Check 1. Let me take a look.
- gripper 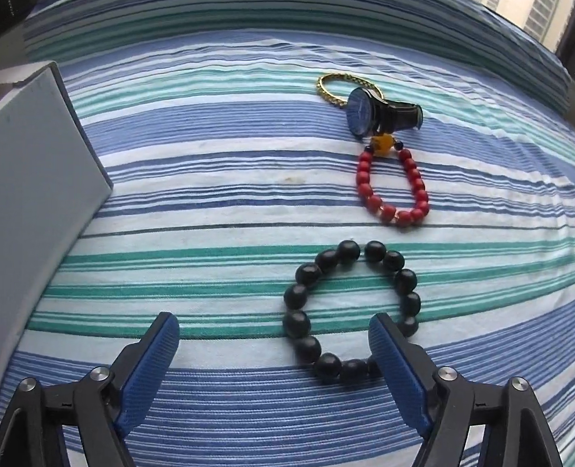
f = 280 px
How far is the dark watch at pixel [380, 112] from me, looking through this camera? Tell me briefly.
Maybe 178 millimetres.

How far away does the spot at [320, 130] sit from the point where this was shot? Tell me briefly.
Roughly 205 millimetres from the viewpoint.

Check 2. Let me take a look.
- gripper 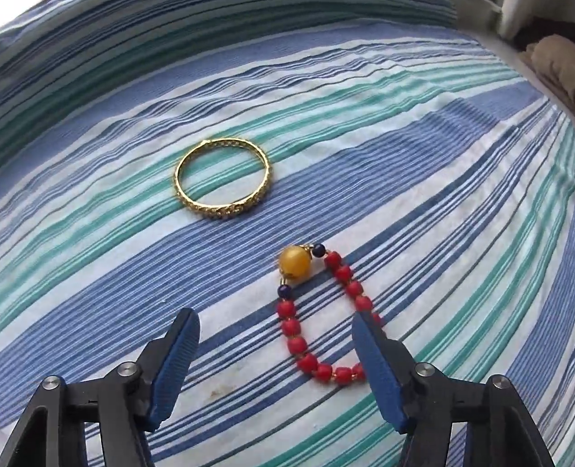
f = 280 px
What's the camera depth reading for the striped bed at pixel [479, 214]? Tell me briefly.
187 millimetres from the camera.

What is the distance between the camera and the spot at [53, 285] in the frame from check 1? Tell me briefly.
I'd say 124 millimetres.

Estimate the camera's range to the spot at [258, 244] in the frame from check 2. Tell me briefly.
162 millimetres, roughly.

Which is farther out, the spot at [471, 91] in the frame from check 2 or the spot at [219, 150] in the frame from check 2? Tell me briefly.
The spot at [471, 91] in the frame from check 2 is further.

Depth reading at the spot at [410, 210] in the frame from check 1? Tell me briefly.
That's 174 millimetres.

